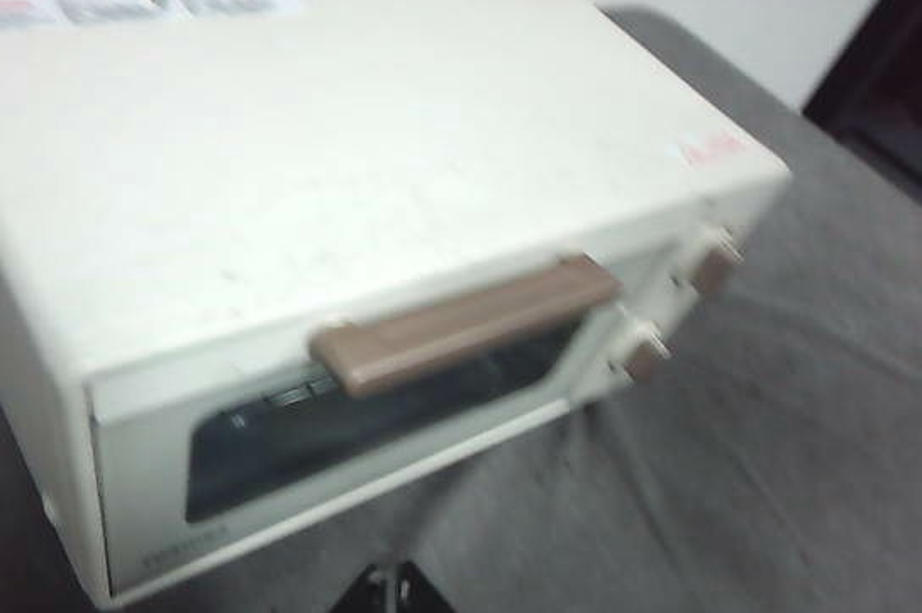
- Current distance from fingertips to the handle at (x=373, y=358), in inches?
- around 5.5 inches
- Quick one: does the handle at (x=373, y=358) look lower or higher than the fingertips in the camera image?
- higher
